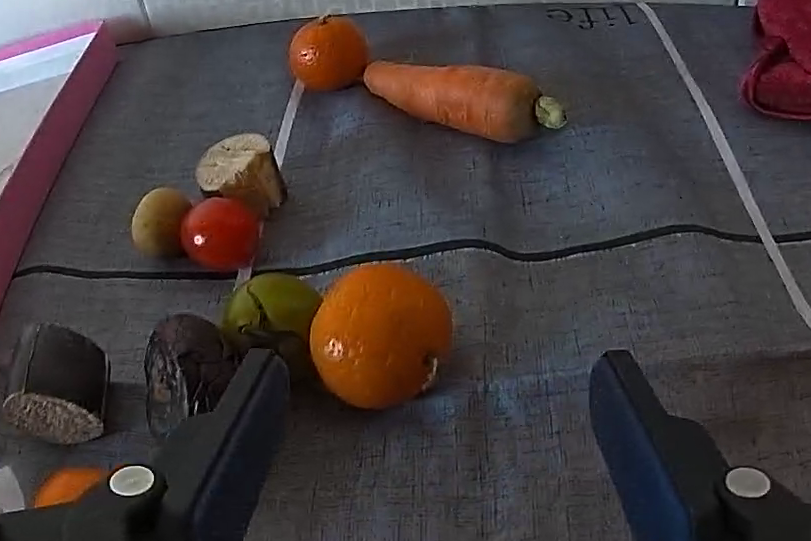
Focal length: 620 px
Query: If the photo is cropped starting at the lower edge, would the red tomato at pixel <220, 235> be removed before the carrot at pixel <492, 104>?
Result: yes
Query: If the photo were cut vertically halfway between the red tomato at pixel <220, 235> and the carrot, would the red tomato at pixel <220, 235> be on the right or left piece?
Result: left
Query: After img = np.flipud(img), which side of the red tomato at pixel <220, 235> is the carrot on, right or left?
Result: right
